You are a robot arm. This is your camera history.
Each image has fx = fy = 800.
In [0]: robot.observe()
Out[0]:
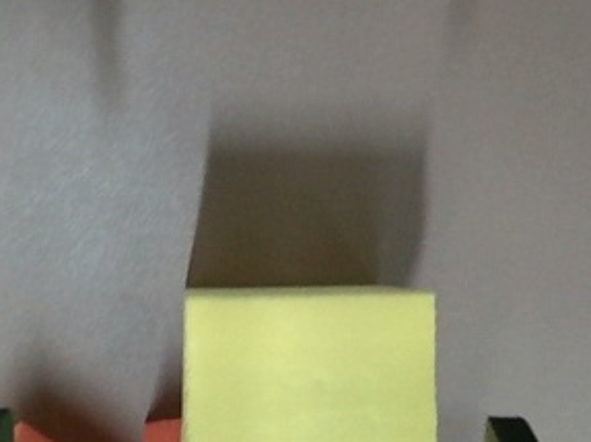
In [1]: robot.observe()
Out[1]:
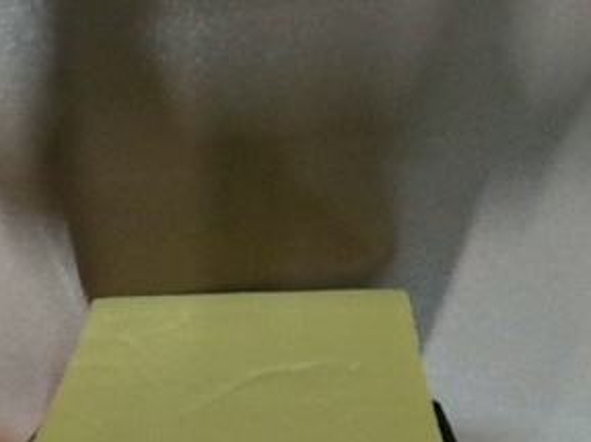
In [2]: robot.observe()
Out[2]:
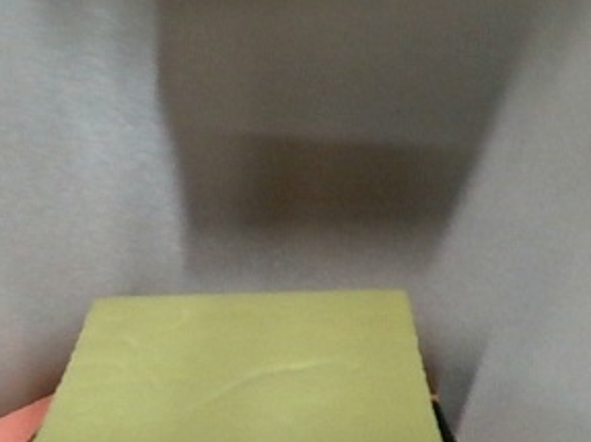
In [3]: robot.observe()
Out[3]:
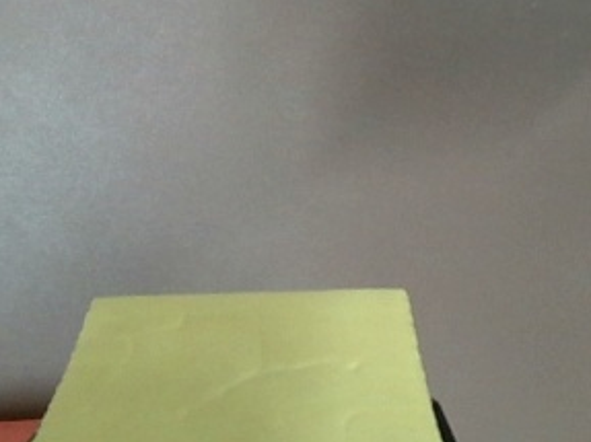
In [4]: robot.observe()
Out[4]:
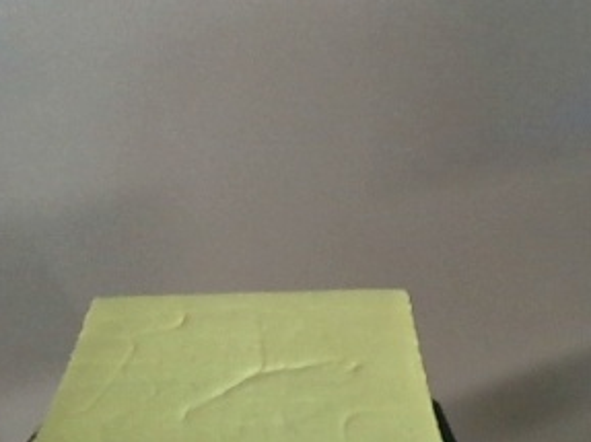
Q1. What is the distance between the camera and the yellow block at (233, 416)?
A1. 5.1 in

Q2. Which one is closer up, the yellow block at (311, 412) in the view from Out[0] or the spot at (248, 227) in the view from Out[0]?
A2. The yellow block at (311, 412) in the view from Out[0]

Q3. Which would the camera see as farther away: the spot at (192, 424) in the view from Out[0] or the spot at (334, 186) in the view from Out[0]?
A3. The spot at (334, 186) in the view from Out[0]

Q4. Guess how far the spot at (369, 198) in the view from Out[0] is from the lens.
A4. 9.8 in

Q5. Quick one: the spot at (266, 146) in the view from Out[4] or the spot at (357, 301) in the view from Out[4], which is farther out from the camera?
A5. The spot at (266, 146) in the view from Out[4]

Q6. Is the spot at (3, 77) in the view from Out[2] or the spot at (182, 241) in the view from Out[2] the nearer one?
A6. The spot at (3, 77) in the view from Out[2]

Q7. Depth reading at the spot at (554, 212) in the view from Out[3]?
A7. 12.2 in

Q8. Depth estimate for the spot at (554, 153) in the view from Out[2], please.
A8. 7.6 in

